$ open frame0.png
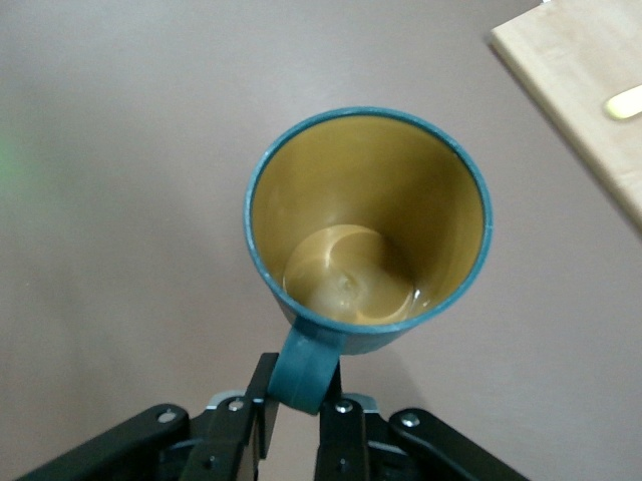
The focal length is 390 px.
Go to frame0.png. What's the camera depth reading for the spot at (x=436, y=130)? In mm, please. 126 millimetres
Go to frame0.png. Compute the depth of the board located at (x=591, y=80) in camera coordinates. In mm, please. 348 millimetres
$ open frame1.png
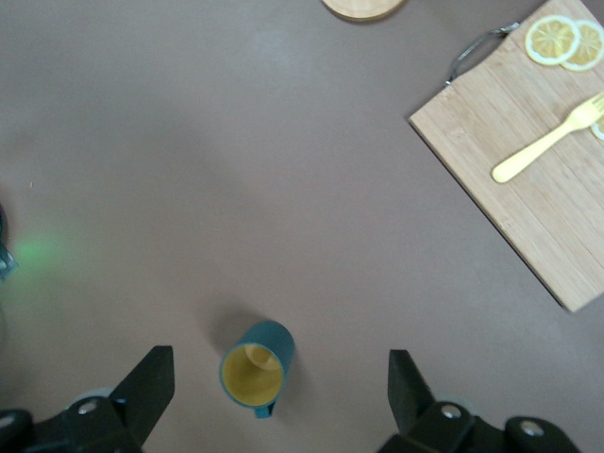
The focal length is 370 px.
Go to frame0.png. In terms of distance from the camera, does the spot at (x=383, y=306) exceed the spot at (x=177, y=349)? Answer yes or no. No
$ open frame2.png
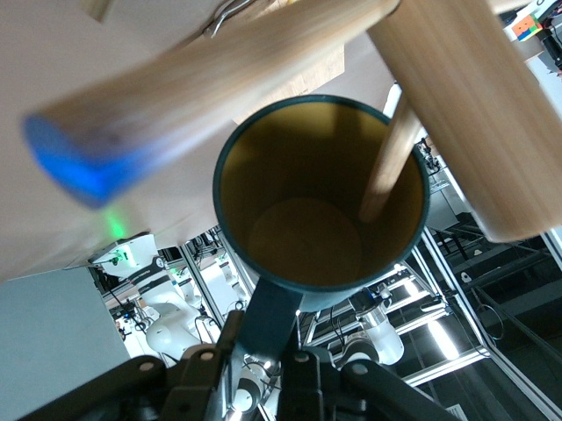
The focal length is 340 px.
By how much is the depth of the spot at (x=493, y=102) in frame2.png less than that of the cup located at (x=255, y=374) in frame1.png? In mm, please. 442 millimetres
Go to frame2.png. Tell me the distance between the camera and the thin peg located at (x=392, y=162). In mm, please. 116 millimetres
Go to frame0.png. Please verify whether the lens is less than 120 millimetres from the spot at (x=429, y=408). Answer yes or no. No
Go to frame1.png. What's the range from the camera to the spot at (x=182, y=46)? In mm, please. 527 millimetres
